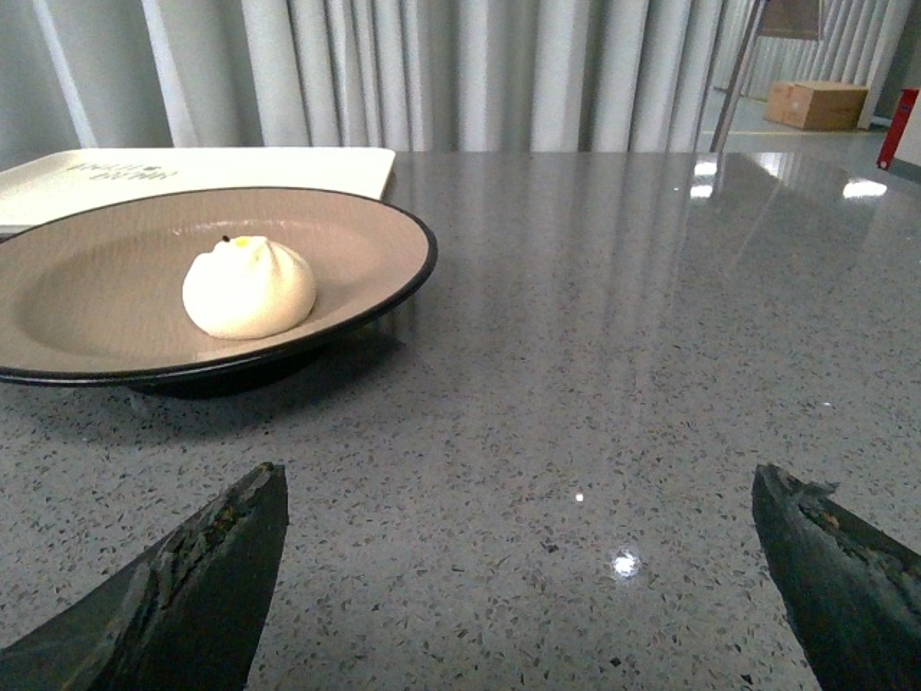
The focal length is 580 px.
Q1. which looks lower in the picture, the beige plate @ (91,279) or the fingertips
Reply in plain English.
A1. The fingertips are lower in the picture.

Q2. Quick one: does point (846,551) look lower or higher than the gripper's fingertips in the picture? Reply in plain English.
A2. In the picture, point (846,551) appears lower than the gripper's fingertips.

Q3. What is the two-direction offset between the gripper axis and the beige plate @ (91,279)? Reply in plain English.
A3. The in-plane displacement from the gripper axis to the beige plate @ (91,279) amounts to 204 millimetres to the left and 48 millimetres down.

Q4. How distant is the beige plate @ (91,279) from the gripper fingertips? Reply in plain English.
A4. Straight-line range from the fingertips to the beige plate: 292 millimetres.

